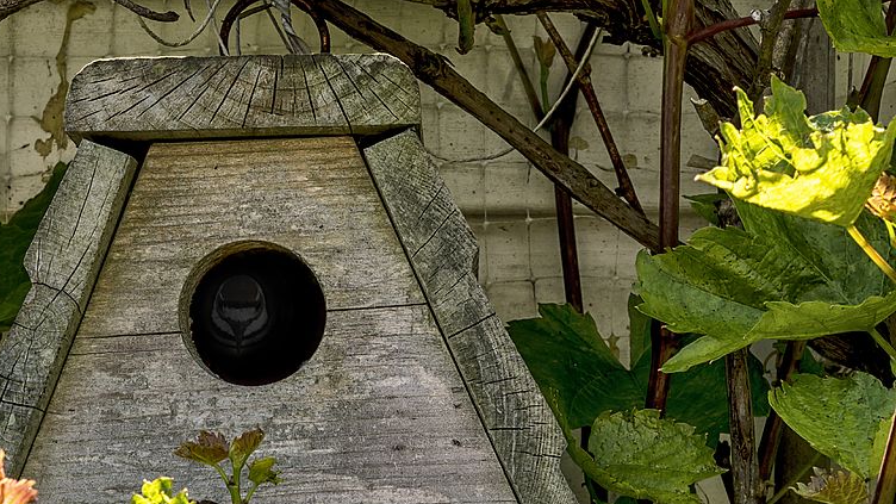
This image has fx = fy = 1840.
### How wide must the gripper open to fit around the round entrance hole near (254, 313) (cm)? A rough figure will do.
~6 cm

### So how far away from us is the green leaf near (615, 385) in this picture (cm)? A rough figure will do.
~84 cm

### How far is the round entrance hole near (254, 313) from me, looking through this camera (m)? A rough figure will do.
~0.75 m

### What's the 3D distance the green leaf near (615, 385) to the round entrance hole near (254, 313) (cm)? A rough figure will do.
~18 cm

